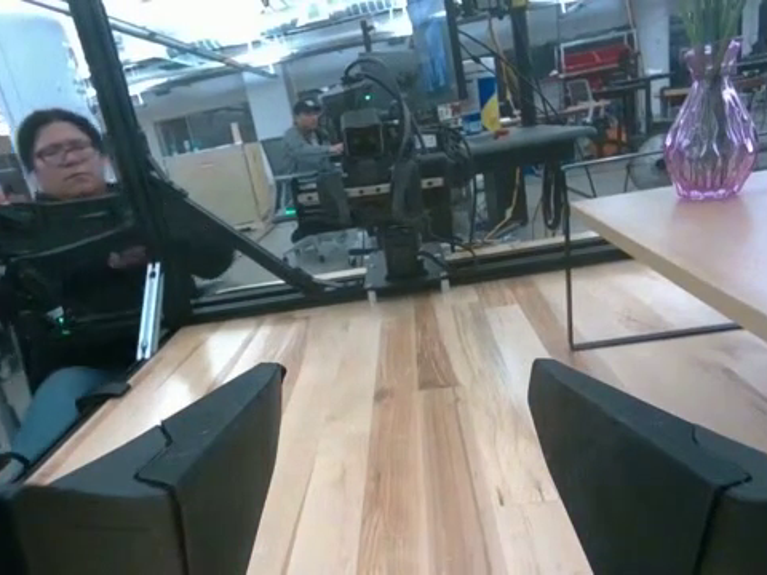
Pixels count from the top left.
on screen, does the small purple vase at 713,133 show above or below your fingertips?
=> above
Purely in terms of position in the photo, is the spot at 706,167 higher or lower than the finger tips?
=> higher
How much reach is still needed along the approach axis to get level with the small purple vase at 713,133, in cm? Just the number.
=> 29.7
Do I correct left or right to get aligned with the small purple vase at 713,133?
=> right
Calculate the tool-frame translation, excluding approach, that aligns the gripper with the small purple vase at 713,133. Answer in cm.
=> right 24.9 and up 3.1
